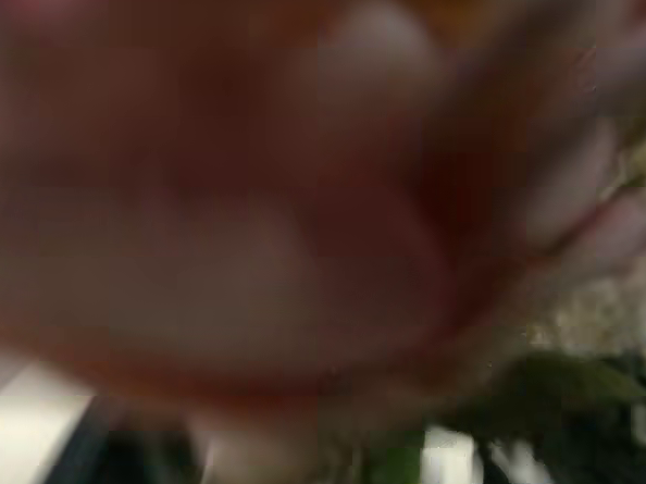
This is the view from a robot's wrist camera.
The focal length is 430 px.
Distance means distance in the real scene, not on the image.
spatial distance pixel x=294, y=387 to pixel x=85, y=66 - 8.6 cm.
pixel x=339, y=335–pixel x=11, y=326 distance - 5.7 cm.
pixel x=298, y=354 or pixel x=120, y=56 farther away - Pixel x=120, y=56.
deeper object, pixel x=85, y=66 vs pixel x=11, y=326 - Pixel x=85, y=66.
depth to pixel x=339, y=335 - 8.0 cm.
